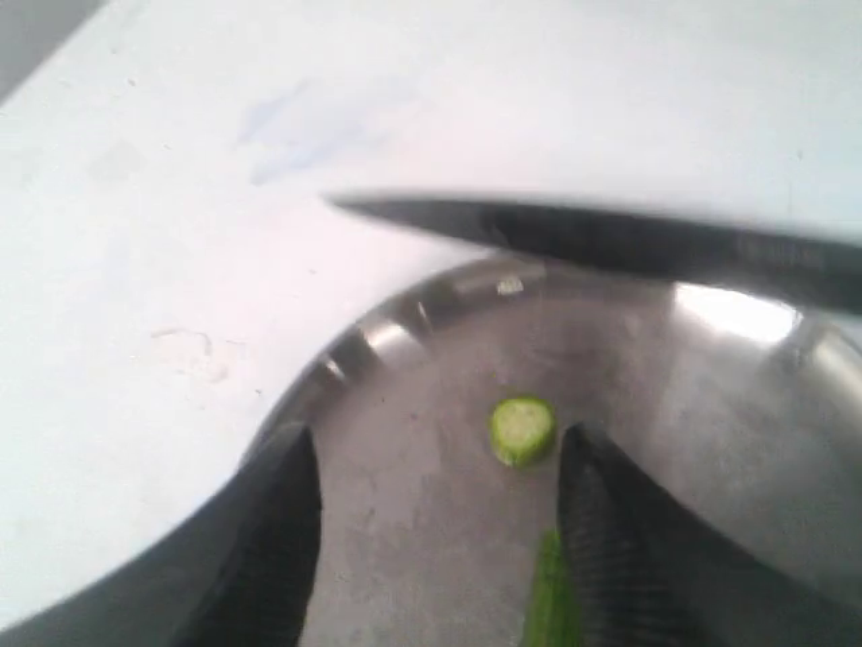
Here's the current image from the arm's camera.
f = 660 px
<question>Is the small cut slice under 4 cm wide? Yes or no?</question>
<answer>Yes</answer>
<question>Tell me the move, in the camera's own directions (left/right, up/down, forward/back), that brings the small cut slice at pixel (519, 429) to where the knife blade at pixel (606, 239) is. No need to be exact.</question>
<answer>4 cm right, then 7 cm up, then 4 cm forward</answer>
